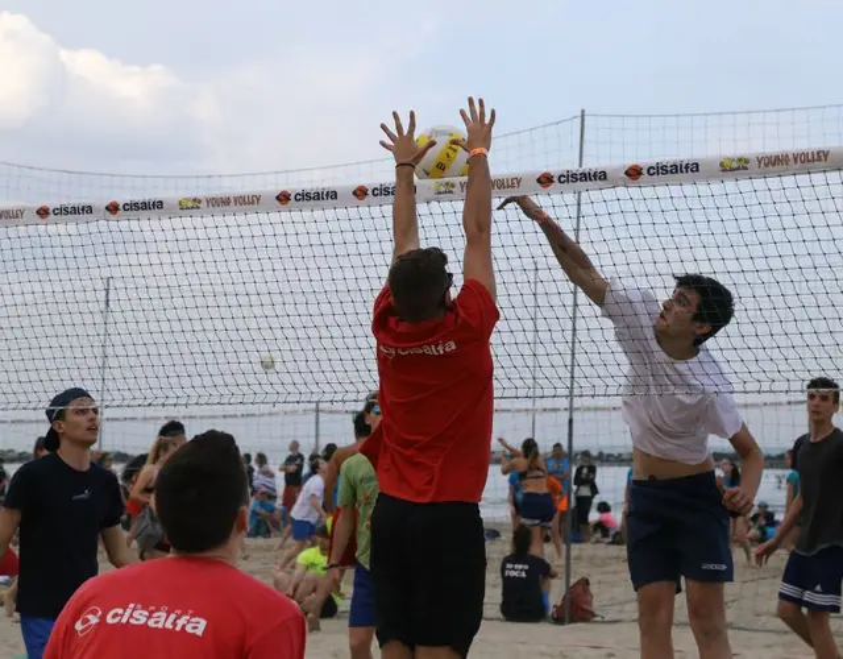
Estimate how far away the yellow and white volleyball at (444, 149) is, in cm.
644.5
